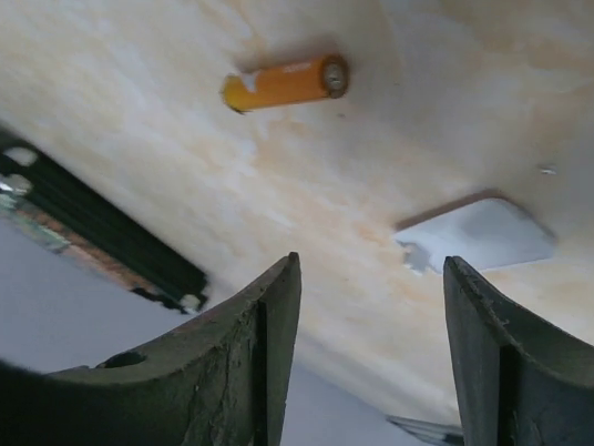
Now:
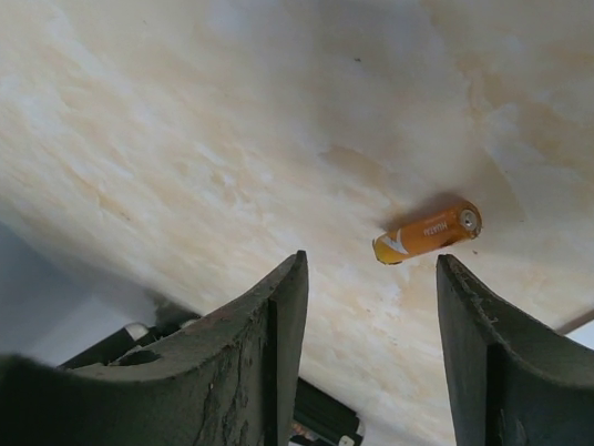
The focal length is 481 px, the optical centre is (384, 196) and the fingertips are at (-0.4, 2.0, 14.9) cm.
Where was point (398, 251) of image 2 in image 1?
[251, 95]
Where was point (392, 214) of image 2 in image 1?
[253, 49]
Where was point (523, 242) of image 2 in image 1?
[394, 111]
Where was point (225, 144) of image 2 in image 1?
out of view
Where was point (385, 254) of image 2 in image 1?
[236, 97]
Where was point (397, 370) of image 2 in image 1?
[248, 236]
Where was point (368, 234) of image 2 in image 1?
[222, 70]
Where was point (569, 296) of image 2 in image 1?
[430, 183]
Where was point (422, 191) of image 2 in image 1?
[289, 24]
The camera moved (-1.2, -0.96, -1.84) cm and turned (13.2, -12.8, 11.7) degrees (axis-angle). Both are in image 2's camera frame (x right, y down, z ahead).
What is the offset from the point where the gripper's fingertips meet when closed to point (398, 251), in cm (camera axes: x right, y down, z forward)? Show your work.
In image 1: (251, 95)
Lens distortion: small
Corrected for the turn = (251, 95) rotated by (-13.2, 12.8, -11.7) degrees = (357, 225)
Shift in x = 357 - 398 = -41 px
Pixels from centre = 357 - 384 = -27 px
Depth = (focal length * move right - pixels from centre * move ahead) / shift = (481 * (-1.2) - (-27) * (-1.84)) / (-41) = (-577.2 - 49.68) / (-41) = -626.88 / (-41) = 15.3 cm
Right of the camera = (x - centre x) * depth / focal length = (398 - 384) * 15.3 / 481 = 0.4 cm
Down from the camera = (y - centre y) * depth / focal length = (251 - 196) * 15.3 / 481 = 1.7 cm
From the fingertips = (right, down, depth) - fingertips = (0.4, 1.7, 15.3) - (-0.4, 2.0, 14.9) = (0.8, -0.3, 0.4) cm
Between the fingers? yes
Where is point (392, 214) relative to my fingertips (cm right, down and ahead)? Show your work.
In image 1: (253, 49)
Lens distortion: small
Corrected for the turn = (253, 49) rotated by (-13.2, 12.8, -11.7) degrees = (352, 184)
Shift in x = 352 - 392 = -40 px
Pixels from centre = 352 - 384 = -32 px
Depth = (focal length * move right - pixels from centre * move ahead) / shift = (481 * (-1.2) - (-32) * (-1.84)) / (-40) = (-577.2 - 58.88) / (-40) = -636.08 / (-40) = 15.9 cm
Right of the camera = (x - centre x) * depth / focal length = (392 - 384) * 15.9 / 481 = 0.3 cm
Down from the camera = (y - centre y) * depth / focal length = (214 - 196) * 15.9 / 481 = 0.6 cm
From the fingertips = (right, down, depth) - fingertips = (0.3, 0.6, 15.9) - (-0.4, 2.0, 14.9) = (0.7, -1.4, 1.0) cm
Between the fingers? no
